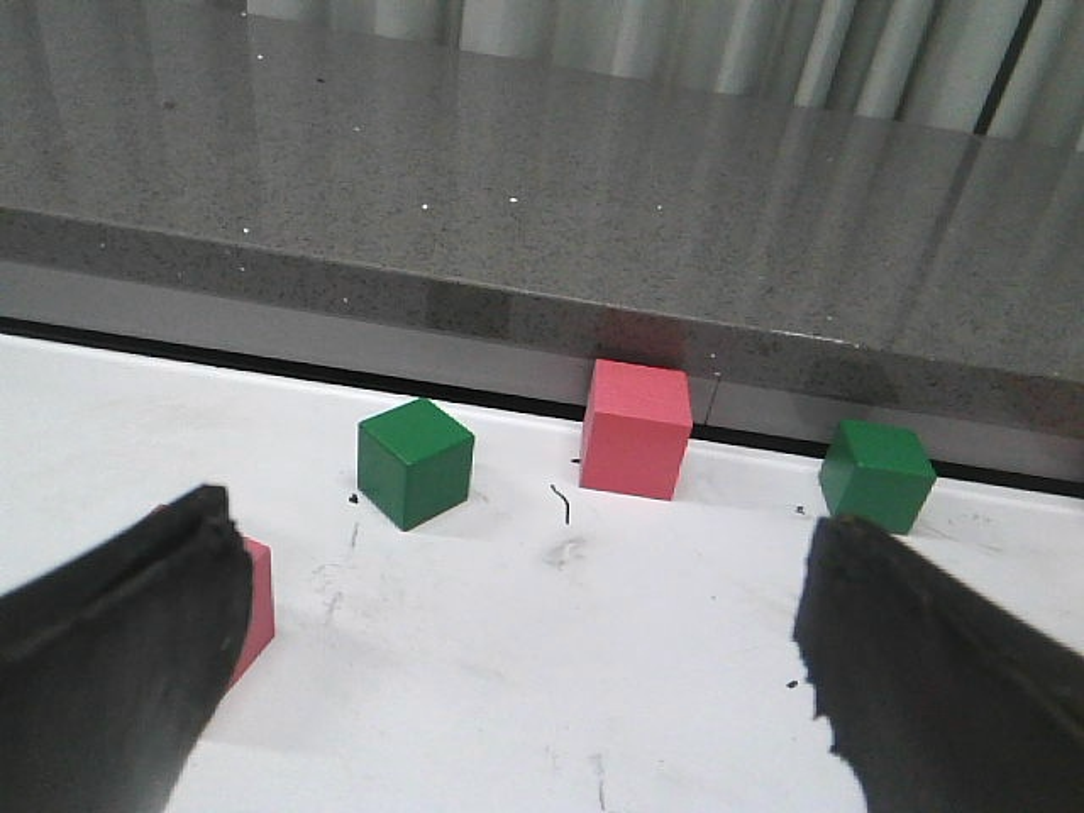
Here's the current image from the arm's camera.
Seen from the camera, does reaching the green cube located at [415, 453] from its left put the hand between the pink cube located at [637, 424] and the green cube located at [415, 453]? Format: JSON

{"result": "no"}

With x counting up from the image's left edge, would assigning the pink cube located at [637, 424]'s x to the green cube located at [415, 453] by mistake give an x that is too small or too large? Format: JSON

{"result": "too large"}

